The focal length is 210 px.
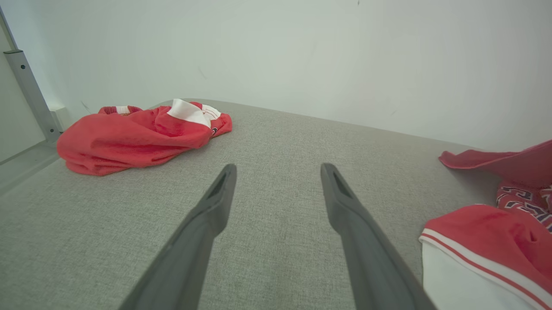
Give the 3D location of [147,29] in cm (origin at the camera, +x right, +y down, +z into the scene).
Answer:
(-37.2, -39.2, 57.9)

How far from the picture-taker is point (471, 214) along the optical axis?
0.700 ft

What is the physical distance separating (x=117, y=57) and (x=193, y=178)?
2.130 ft

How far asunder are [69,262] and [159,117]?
0.582 ft

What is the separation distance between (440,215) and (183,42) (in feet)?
2.34

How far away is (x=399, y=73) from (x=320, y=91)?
21.7cm

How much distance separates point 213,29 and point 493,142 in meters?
0.90

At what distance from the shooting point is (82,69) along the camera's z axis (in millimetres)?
661

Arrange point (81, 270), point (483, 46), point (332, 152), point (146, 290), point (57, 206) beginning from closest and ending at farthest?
point (146, 290), point (81, 270), point (57, 206), point (332, 152), point (483, 46)

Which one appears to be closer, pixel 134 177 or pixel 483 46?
pixel 134 177

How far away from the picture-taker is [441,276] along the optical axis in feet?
0.61

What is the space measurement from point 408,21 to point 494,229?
1.732 feet

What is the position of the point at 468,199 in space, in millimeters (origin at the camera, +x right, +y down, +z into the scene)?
(263, 47, 275)

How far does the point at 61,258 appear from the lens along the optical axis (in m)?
0.17

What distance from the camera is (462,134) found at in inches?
24.30

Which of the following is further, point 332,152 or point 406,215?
point 332,152

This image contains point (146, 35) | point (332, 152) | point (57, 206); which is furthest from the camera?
point (146, 35)

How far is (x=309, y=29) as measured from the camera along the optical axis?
0.53 metres

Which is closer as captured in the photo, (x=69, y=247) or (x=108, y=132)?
(x=69, y=247)

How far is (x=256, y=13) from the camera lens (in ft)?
1.74

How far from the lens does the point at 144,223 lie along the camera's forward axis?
20.5cm

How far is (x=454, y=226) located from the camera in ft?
0.69

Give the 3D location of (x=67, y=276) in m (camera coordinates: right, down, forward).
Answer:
(-0.174, 0.093, 0.162)
